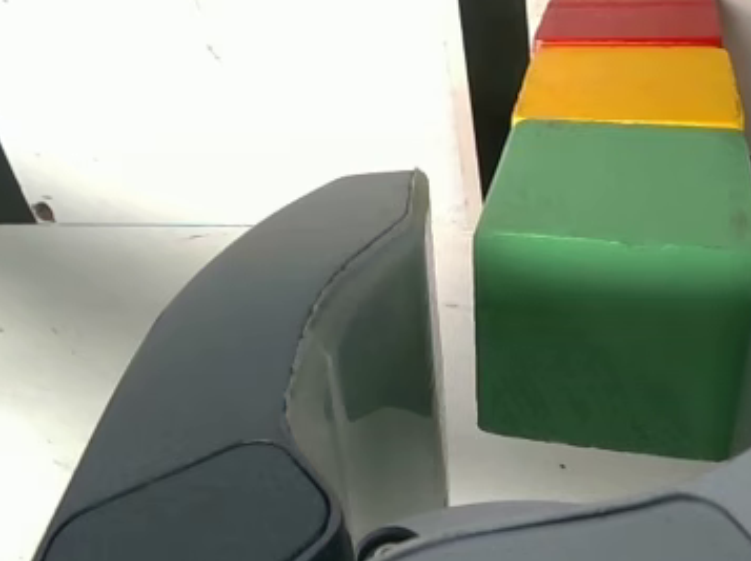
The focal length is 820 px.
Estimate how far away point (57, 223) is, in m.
0.30
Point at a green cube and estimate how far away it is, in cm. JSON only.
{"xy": [619, 253], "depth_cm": 10.7}
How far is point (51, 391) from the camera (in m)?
0.35
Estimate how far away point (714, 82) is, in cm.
15.0
